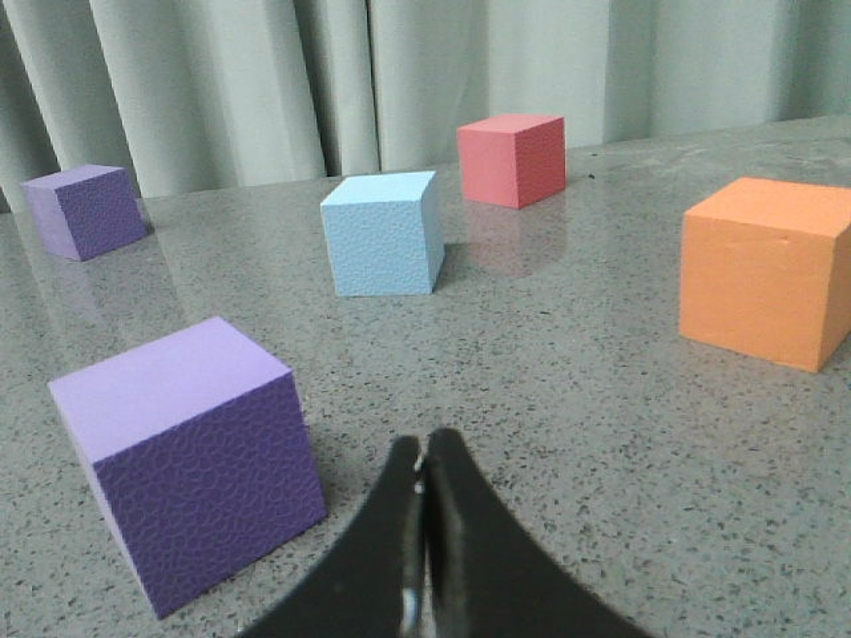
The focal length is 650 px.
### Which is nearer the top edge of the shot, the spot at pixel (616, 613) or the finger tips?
The finger tips

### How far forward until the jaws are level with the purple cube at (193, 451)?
2.6 inches

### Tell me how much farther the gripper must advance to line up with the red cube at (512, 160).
16.1 inches

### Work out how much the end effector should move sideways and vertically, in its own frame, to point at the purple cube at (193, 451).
2.8 inches left and 1.5 inches down

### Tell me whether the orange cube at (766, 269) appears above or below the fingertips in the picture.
Above

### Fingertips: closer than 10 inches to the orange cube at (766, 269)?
Yep

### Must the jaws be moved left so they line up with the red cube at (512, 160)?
Nope

